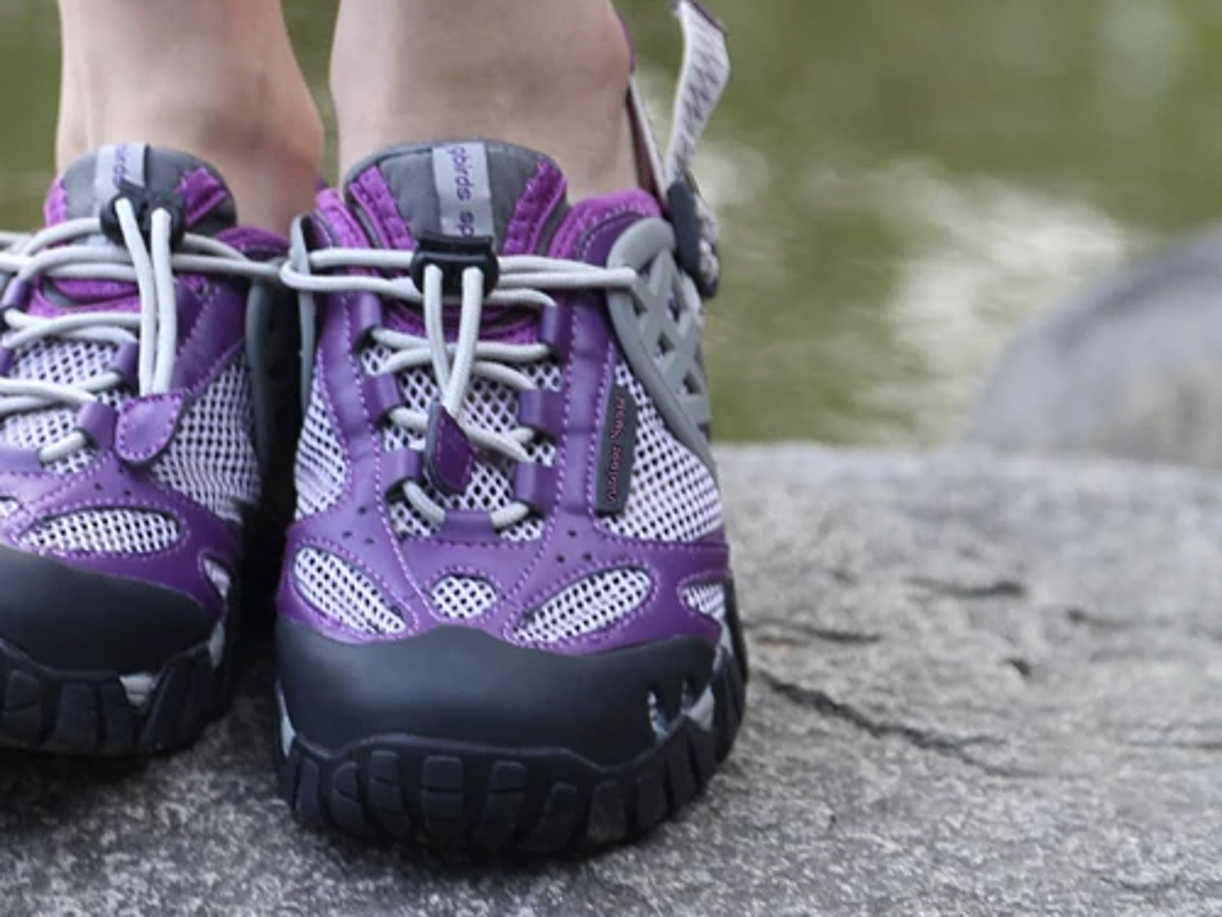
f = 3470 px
distance camera the pair of hiking shoe
Give it in centimeters. Round it. Reply in plain English.
I'd say 80 centimetres.
Report the longest visible dimension of the shoe toe cap at <485, 693>. Give it in centimeters. Round it. Reply in plain English.
around 9 centimetres
Between the shoe toe cap at <485, 693> and the pair of hiking shoe at <323, 465>, what's the distance in centimeters? Round it. Reply in plain English.
Approximately 8 centimetres.
